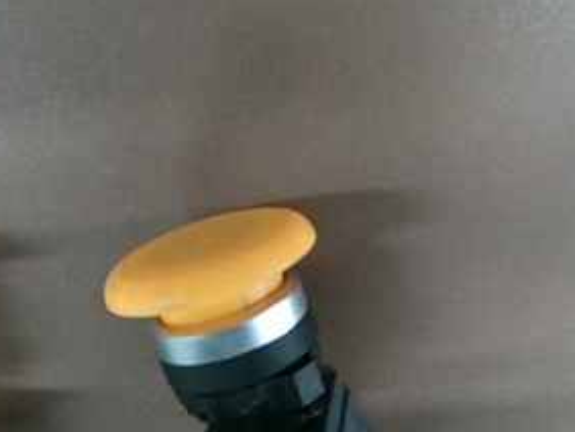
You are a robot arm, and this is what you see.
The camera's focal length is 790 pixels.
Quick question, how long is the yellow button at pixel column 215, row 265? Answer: 40 mm
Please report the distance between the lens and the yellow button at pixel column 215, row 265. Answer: 139 mm
